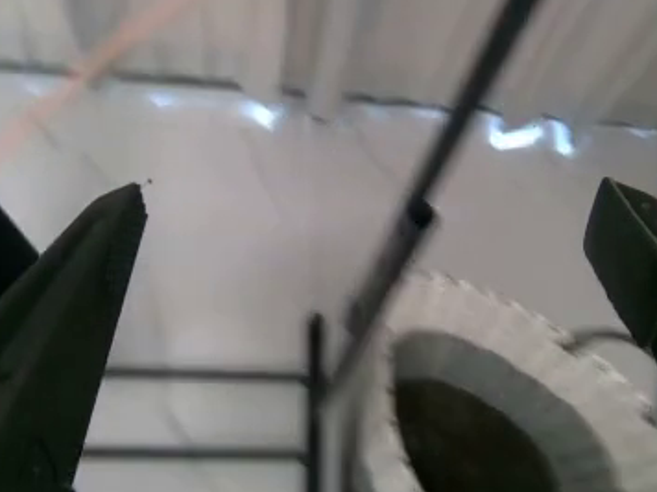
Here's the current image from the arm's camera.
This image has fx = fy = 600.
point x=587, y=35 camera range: 1.30 metres
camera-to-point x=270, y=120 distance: 1.44 metres
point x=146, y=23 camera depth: 1.32 metres
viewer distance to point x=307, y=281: 1.27 metres
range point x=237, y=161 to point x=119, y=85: 0.35 metres
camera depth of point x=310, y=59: 1.33 metres
